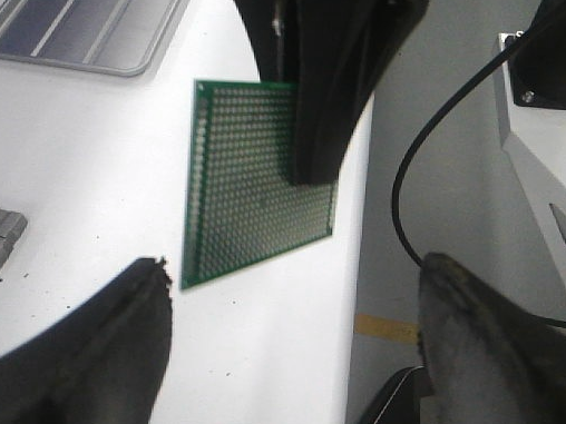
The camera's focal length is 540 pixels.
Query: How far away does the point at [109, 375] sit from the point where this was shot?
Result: 8.8 cm
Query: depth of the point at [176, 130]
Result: 40.9 cm
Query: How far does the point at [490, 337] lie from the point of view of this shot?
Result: 8.6 cm
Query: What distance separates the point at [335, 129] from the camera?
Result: 18.0 cm
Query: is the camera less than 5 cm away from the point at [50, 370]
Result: no
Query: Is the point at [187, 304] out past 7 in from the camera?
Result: yes
